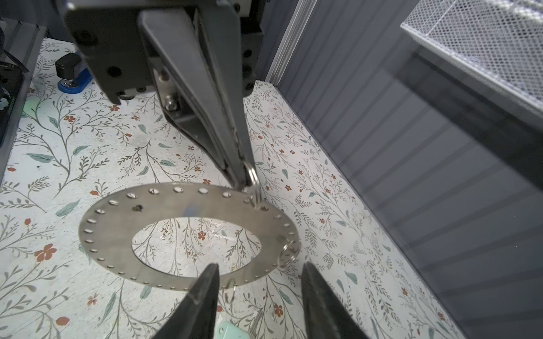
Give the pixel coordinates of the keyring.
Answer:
(105,229)

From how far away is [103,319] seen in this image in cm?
21.7

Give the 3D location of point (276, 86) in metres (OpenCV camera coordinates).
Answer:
(0.072, -0.352, 0.906)

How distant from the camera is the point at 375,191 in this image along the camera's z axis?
0.58 metres

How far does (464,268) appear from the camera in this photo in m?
0.43

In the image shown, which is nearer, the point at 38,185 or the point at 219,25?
the point at 219,25

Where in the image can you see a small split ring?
(254, 176)

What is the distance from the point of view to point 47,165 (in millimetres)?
291

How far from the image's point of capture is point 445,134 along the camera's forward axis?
440 mm

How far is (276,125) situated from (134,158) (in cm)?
42.4

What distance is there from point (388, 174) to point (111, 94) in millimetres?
628

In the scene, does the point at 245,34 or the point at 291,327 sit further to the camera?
the point at 291,327

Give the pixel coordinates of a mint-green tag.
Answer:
(230, 330)

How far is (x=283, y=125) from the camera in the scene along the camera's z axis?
669 mm

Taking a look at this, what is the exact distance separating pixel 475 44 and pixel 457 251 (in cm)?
40.5

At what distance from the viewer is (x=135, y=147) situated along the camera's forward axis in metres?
0.37

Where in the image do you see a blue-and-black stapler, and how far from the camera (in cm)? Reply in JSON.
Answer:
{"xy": [72, 76], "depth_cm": 37.7}

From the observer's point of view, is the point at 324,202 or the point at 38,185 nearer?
the point at 38,185

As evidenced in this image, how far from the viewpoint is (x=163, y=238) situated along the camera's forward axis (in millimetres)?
293

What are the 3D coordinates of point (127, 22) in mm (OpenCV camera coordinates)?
(-58, -58, 82)

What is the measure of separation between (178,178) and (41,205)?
17.8 cm
